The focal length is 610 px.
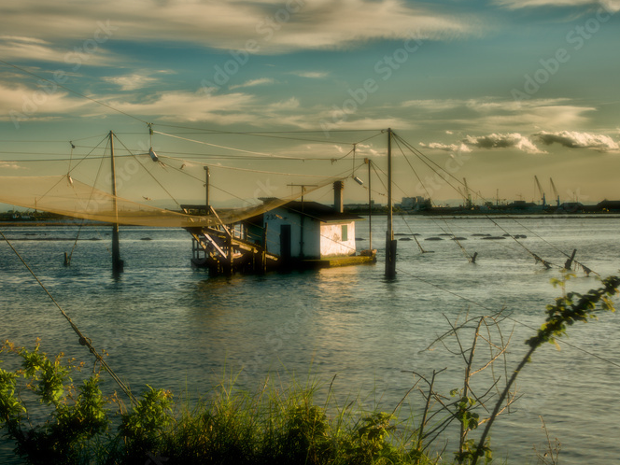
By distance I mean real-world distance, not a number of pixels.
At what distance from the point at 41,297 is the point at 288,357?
20.9 meters

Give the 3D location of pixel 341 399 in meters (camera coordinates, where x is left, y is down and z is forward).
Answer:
(-0.62, 3.33, 12.17)

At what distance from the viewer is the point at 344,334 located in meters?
21.1

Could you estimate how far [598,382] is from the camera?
14312 millimetres

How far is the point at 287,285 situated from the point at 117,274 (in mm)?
13661

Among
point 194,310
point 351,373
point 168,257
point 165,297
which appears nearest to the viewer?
point 351,373

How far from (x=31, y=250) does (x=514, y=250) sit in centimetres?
6256

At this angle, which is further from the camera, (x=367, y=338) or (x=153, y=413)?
(x=367, y=338)

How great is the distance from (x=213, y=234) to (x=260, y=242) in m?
4.63

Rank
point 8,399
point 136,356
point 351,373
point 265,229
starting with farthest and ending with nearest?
point 265,229 → point 136,356 → point 351,373 → point 8,399

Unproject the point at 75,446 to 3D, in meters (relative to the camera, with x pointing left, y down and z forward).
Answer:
(2.07, 1.89, 5.38)

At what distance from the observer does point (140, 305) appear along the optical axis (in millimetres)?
29710

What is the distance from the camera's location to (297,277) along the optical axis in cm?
4072

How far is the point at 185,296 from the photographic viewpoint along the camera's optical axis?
3318 centimetres

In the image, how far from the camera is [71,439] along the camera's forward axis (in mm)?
4983

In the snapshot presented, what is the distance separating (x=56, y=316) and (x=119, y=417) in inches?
690

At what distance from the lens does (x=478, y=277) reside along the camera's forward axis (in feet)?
140

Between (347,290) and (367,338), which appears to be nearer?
(367,338)

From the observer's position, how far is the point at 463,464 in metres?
5.71

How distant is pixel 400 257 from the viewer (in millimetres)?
65894

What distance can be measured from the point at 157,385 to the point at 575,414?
8.82 m

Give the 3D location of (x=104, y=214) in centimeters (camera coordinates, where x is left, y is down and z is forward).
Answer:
(658, -58, 1949)
